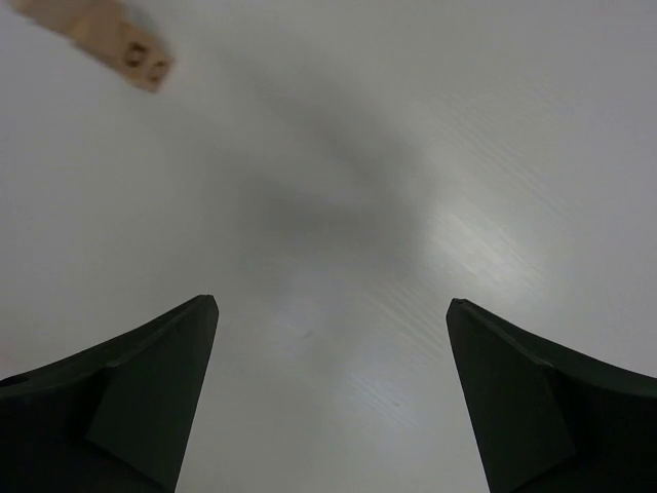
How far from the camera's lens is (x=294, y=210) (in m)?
0.30

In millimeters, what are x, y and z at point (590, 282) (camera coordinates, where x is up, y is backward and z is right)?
(-23, -289, 184)

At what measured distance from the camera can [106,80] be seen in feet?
0.99

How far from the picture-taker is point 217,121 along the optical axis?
299 mm

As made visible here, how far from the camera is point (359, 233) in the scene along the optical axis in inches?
11.88

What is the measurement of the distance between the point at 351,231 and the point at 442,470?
0.691ft

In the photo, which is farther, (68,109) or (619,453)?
(68,109)

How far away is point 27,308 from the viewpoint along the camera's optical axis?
1.134ft

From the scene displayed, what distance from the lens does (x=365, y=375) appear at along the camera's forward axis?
321mm

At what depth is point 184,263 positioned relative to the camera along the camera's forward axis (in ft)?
1.06

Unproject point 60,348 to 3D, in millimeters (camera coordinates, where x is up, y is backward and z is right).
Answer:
(-85, -349, -241)

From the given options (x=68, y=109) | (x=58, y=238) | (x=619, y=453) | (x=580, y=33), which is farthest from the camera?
(x=58, y=238)

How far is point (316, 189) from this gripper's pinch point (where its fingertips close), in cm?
16.5

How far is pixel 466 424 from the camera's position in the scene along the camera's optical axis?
31.9 centimetres

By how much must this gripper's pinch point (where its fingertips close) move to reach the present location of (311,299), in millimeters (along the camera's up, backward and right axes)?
(-16, -166, -16)

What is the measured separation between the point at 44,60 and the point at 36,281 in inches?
7.03

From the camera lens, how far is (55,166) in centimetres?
32.0

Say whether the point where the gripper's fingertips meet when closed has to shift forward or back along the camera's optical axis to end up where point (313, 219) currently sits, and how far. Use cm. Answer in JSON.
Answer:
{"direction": "forward", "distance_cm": 15.5}

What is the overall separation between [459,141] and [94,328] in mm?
331

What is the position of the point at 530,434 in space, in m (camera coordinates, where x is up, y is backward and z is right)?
(-0.040, -0.087, 0.042)

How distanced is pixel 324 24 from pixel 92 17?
0.14 m

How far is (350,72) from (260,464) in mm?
326

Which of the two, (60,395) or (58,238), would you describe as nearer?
(60,395)

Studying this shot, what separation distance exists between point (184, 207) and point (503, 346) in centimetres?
27.3

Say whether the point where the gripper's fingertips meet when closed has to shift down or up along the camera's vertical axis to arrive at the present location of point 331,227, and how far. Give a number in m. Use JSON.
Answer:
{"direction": "up", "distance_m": 0.040}

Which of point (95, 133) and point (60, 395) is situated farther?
point (95, 133)

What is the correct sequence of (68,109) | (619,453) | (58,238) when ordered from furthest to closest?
(58,238)
(68,109)
(619,453)
